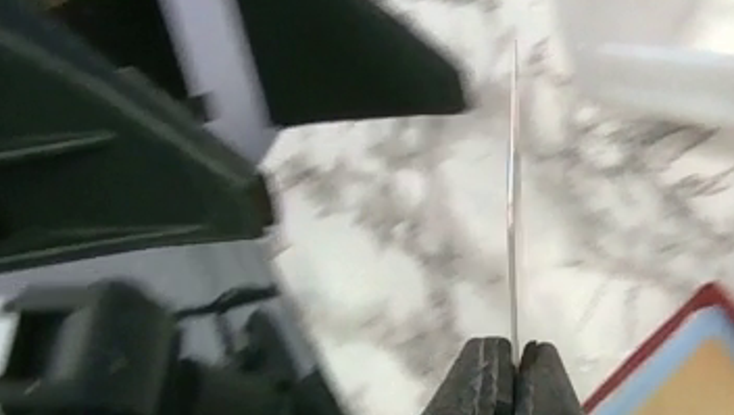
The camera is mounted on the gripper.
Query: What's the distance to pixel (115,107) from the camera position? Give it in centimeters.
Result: 19.1
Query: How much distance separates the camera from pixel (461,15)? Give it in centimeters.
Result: 56.2
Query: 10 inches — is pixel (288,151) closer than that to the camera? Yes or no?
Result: no
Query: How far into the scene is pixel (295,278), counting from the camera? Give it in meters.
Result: 0.608
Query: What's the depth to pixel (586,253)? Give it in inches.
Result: 15.2
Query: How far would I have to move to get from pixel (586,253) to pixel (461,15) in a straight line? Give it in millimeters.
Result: 226
